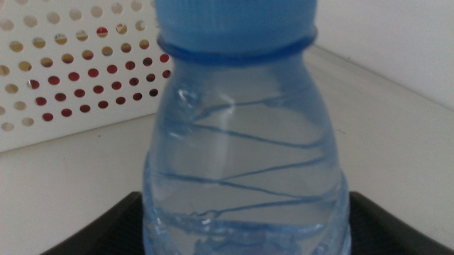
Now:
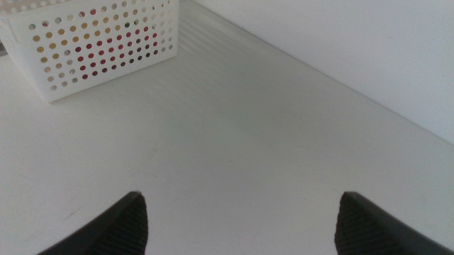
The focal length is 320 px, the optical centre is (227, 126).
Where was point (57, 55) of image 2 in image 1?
out of view
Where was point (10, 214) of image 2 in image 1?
out of view
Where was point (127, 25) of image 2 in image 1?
[120, 32]
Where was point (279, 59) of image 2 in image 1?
[422, 113]
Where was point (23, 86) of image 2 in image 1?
out of view
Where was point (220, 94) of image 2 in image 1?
[282, 174]
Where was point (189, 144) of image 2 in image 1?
out of view
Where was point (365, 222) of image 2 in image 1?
on the gripper
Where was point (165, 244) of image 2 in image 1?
out of view
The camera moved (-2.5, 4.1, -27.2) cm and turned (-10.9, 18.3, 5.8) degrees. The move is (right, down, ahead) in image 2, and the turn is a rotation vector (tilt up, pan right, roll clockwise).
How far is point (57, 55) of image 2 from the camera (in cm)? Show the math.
Same point in image 1: out of view, so can't triangulate
Depth ~ 43.4 cm
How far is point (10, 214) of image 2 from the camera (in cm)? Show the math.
Same point in image 1: out of view, so can't triangulate
Depth ~ 35.2 cm
